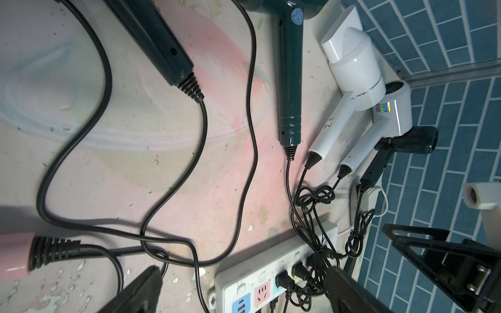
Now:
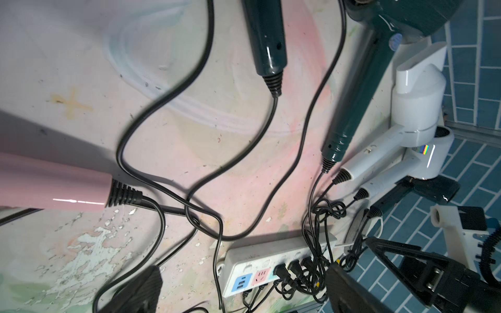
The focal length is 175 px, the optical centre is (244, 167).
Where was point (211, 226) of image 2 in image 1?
[184, 255]
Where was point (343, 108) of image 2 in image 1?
[279, 92]
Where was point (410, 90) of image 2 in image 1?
[341, 57]
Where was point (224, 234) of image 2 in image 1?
[202, 259]
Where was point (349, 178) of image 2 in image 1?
[319, 158]
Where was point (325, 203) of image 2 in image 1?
[307, 191]
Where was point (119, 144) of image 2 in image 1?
[37, 197]
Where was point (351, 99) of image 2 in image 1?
[282, 81]
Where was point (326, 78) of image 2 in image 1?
[251, 71]
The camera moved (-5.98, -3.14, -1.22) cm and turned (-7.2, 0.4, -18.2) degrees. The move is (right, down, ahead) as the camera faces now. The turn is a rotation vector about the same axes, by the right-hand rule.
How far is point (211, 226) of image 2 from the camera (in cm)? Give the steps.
In image 1: (184, 255)
Lens distortion: small, but non-square pixels can throw off triangulation
Depth by eye: about 25.9 cm
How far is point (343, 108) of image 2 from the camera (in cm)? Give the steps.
In image 1: (279, 92)
Lens distortion: small
With the camera's turn undone = (279, 92) rotated by (7.2, -0.4, 18.2) degrees = (306, 81)
Disparity in x = 306 - 343 = -37 px
Pixels from centre = 306 - 244 = 62 px
Depth = (focal length * move right - pixels from centre * move ahead) / disparity = (175 * (-5.98) - 62 * (-1.22)) / (-37) = (-1046.5 - (-75.64)) / (-37) = -970.86 / (-37) = 26.2 cm
